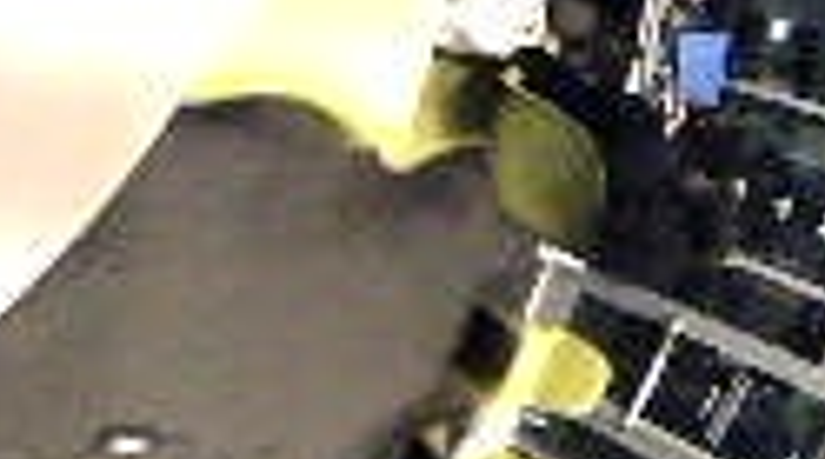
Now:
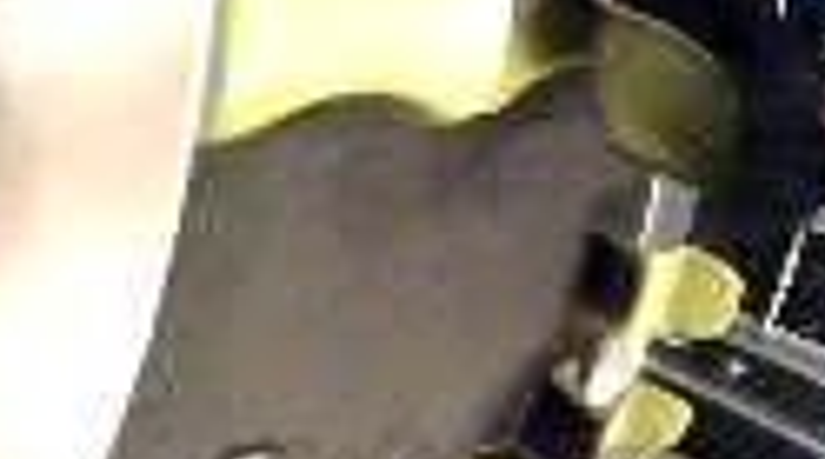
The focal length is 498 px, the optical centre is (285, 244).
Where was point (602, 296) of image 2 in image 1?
[477, 362]
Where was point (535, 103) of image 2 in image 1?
[436, 174]
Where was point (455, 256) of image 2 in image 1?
[349, 291]
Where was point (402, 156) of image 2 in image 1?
[313, 190]
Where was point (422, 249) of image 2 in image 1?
[320, 276]
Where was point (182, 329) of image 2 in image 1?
[90, 288]
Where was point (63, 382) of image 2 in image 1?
[126, 112]
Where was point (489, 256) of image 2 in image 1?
[378, 299]
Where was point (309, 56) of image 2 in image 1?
[269, 53]
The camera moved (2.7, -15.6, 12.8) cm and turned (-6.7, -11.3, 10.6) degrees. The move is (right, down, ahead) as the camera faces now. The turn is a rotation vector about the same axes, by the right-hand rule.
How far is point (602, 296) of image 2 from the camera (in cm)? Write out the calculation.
Same point in image 1: (477, 362)
Lens distortion: too large to triangulate
Depth ≈ 227.7 cm
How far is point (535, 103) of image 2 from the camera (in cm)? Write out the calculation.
Same point in image 1: (436, 174)
Lens distortion: too large to triangulate
Depth ≈ 168.4 cm
